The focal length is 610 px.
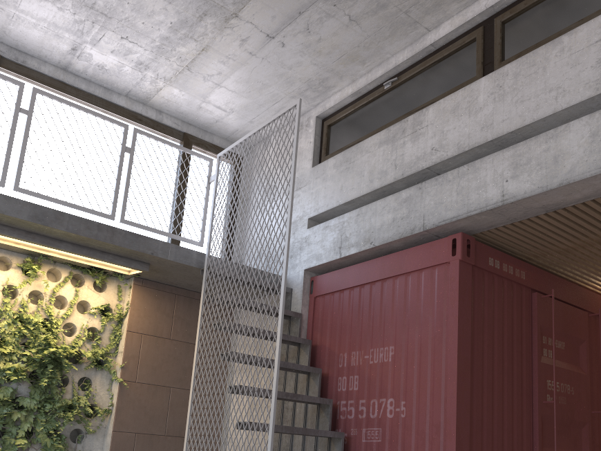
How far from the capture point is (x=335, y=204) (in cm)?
609

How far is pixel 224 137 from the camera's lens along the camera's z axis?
770cm

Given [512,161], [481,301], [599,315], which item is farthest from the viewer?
[599,315]

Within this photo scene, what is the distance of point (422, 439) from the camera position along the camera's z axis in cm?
447

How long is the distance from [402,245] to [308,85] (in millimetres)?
2171

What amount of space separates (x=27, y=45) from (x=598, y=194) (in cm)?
540

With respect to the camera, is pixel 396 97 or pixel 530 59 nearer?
pixel 530 59

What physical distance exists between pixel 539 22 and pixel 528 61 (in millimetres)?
388

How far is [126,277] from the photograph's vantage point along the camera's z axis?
636cm

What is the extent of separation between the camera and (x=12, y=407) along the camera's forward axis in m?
5.38

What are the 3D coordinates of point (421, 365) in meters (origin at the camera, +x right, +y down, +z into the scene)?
(0.96, 1.11, 4.72)

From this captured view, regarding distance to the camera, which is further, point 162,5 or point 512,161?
point 162,5

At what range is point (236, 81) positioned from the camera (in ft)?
21.7

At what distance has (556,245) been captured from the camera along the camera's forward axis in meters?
5.06

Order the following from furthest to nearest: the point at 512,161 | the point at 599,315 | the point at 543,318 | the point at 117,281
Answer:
the point at 117,281, the point at 599,315, the point at 543,318, the point at 512,161

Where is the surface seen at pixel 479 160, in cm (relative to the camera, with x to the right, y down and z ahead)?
(137, -48, 474)

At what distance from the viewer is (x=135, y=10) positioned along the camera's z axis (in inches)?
227

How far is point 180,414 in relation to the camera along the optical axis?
6189mm

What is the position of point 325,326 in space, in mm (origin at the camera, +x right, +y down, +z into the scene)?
(246, 982, 5831)

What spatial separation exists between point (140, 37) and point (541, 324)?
14.9 ft

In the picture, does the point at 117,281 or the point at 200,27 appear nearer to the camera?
the point at 200,27

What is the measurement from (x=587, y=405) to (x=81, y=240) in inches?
190

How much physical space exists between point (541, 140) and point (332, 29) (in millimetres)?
2302
